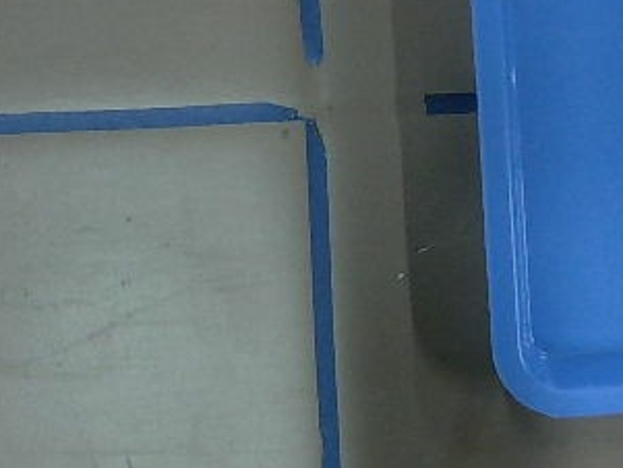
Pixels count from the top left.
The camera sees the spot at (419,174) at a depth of 0.489 m.
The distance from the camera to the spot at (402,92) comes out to 0.484 m.
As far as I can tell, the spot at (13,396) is 0.508 m from the camera.
